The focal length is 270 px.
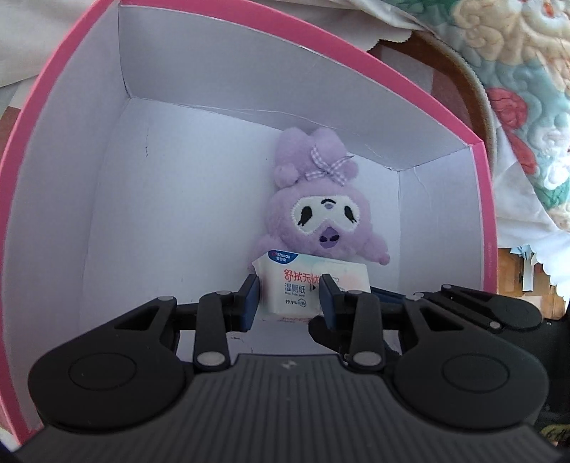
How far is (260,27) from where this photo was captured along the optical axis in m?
0.11

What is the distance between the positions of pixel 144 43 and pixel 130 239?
12.2 centimetres

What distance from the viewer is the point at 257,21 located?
104 mm

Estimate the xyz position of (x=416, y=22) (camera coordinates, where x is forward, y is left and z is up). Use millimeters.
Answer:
(146, -101, 153)

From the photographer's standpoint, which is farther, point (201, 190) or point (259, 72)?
point (201, 190)

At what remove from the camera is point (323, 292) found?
0.433ft

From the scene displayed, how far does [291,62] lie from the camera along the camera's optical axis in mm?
132

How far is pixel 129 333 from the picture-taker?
0.06m

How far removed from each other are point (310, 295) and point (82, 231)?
0.14 meters

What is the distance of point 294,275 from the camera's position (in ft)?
0.50

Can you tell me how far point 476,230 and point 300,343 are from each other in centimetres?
17.2

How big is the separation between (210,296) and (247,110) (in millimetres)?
141

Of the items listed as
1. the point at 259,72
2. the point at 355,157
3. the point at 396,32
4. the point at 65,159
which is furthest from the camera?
the point at 355,157

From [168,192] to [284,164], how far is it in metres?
0.08

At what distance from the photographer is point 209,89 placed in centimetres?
16.0

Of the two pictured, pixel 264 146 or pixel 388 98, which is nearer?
pixel 388 98

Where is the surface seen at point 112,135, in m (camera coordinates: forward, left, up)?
(0.150, 0.122, 0.059)

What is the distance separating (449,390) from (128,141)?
210 millimetres

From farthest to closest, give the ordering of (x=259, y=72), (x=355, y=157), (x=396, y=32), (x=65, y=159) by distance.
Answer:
(x=355, y=157) > (x=396, y=32) > (x=259, y=72) > (x=65, y=159)

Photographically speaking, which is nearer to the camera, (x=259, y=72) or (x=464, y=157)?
(x=259, y=72)

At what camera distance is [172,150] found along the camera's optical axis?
172 mm

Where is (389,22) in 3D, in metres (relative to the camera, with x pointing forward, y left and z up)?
(0.151, -0.078, 0.150)

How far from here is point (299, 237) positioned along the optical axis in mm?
171
